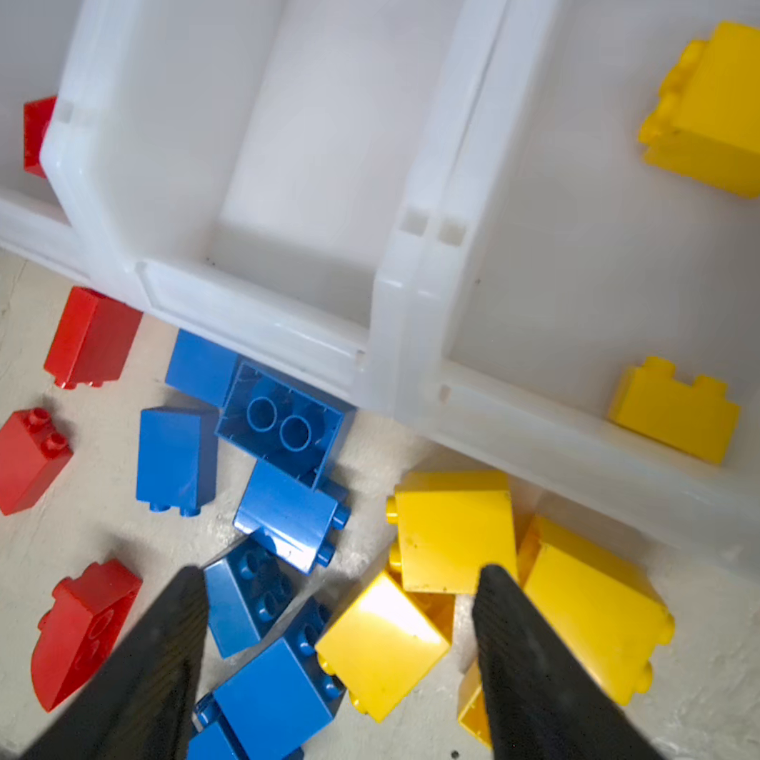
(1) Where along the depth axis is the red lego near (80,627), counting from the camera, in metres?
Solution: That's 0.207 metres.
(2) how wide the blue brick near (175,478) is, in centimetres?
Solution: Maybe 3.5 centimetres.
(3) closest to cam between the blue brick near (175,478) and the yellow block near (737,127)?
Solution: The yellow block, by the look of it.
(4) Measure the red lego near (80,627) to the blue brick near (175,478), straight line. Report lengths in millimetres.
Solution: Roughly 69 millimetres.
